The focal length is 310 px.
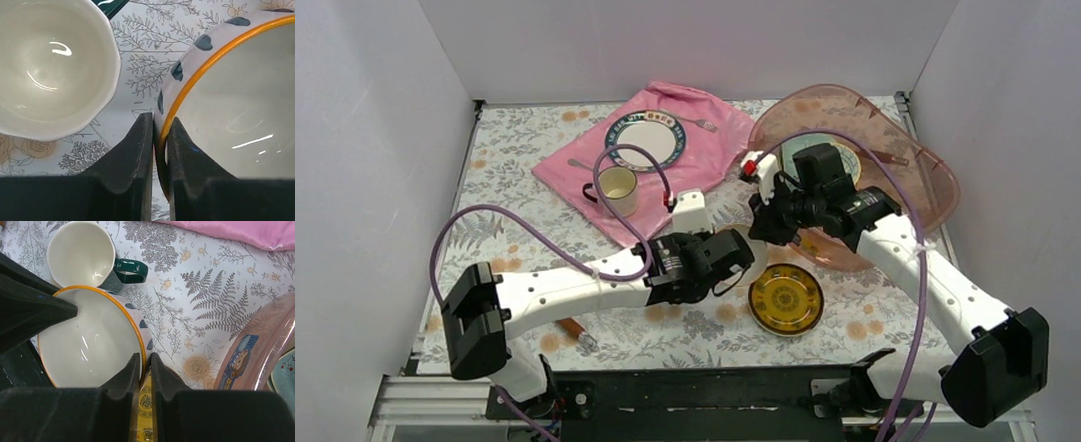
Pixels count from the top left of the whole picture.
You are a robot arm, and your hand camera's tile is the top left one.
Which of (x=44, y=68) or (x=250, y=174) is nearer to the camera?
(x=250, y=174)

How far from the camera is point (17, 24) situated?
0.169 metres

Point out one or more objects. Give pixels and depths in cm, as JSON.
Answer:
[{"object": "dark mug", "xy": [34, 59], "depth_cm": 25.5}, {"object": "patterned bowl", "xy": [281, 99], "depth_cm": 16.3}]

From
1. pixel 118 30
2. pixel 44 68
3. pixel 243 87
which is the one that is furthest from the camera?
pixel 118 30

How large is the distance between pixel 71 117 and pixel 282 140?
0.117 metres

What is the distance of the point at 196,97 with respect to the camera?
0.156 m

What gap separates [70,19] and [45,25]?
0.054ft

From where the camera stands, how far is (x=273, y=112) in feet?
0.547

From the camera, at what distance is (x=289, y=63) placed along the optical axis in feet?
0.492

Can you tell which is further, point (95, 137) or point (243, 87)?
point (95, 137)

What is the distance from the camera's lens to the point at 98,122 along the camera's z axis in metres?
0.285

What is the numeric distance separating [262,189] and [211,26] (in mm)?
281

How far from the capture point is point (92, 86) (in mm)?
180

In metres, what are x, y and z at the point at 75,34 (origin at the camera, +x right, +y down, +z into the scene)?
(-0.041, -0.044, 0.177)

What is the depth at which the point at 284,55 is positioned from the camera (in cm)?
14.6

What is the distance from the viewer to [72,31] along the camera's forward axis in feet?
0.582

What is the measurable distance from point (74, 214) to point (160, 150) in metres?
0.083

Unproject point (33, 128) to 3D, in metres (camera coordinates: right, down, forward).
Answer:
(-0.060, 0.009, 0.169)
